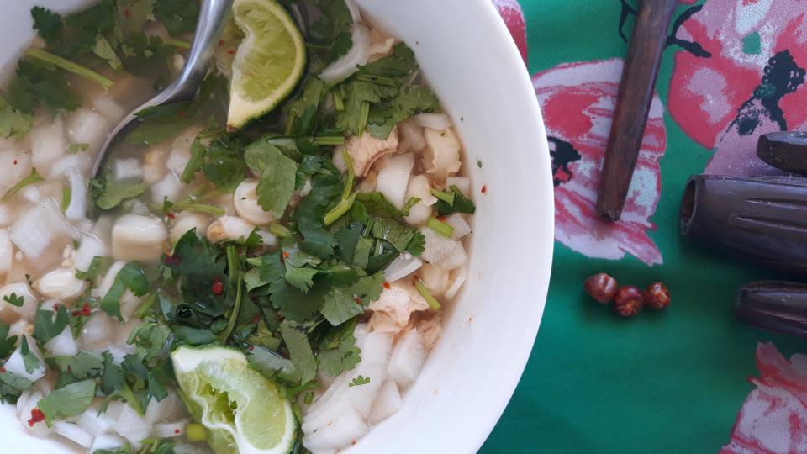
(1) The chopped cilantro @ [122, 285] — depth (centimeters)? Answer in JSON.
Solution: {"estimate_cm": 28.9}
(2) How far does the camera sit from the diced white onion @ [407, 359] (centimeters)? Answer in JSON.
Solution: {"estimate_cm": 28.4}
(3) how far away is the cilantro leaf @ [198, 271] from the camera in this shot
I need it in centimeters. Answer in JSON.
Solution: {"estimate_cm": 28.4}
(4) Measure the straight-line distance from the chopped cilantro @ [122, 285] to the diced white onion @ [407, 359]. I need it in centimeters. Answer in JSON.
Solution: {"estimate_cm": 8.4}
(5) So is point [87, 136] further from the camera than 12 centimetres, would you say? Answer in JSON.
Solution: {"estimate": true}
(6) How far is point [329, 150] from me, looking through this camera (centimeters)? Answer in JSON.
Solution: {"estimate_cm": 28.8}
